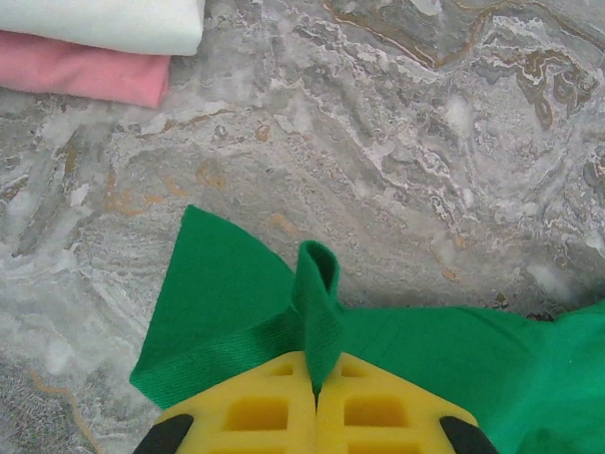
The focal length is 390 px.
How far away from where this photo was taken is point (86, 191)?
0.187 meters

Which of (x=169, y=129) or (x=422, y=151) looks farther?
(x=422, y=151)

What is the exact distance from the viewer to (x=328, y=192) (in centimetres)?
20.5

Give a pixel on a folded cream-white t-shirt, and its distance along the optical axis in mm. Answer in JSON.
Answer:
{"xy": [97, 19], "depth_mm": 153}

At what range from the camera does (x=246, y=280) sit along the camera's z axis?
0.550ft

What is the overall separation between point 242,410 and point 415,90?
0.647 ft

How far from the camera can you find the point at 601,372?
0.205 metres

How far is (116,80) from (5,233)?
87 millimetres

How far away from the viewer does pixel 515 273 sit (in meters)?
0.219

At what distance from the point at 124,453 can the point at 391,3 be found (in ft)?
0.885

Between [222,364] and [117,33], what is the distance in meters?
0.137

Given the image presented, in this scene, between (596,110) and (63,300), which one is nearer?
(63,300)

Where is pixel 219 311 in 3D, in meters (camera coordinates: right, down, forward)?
(-0.033, 0.034, 0.158)

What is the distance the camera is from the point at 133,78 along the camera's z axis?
0.181 m

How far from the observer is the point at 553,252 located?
0.735ft

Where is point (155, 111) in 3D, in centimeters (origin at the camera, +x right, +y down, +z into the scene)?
(-7.3, -5.7, 19.4)

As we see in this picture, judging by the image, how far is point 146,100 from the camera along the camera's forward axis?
0.187 m

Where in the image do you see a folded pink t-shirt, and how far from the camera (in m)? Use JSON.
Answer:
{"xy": [77, 73], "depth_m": 0.175}
